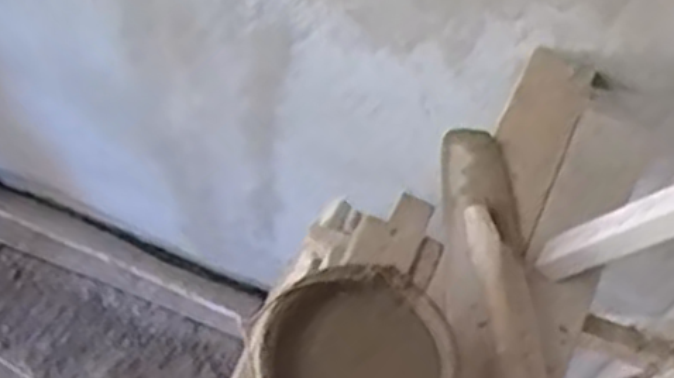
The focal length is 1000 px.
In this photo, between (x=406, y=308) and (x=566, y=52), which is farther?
(x=566, y=52)

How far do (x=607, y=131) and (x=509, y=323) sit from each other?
20.15 inches

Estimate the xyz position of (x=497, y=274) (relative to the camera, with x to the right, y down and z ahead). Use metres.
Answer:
(0.243, 0.129, 1.508)

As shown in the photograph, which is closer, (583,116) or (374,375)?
(374,375)

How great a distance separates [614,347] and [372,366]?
435 mm

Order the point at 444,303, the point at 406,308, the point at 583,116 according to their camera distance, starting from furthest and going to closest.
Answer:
the point at 583,116 > the point at 444,303 > the point at 406,308

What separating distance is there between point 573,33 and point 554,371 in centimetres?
59.1

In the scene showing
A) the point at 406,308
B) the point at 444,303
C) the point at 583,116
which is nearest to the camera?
the point at 406,308

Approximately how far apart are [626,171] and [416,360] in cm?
53.1

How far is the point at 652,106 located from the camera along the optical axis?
1.794 m

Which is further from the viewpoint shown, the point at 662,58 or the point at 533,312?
the point at 662,58

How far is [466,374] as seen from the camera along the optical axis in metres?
1.460

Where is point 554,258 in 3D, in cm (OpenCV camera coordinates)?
(32.8, 10.5, 149.6)

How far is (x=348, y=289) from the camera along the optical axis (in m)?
1.349

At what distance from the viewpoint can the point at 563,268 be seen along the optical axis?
4.882ft

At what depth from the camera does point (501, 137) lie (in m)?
1.689

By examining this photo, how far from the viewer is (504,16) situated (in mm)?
1761

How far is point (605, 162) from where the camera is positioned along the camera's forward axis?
170.4cm

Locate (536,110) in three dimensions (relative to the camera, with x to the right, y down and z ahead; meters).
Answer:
(0.346, -0.136, 1.720)

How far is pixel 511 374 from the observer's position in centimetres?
142.8

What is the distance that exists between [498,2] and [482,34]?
98mm

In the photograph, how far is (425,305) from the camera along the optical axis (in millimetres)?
1352

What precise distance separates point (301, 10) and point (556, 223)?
73.9cm
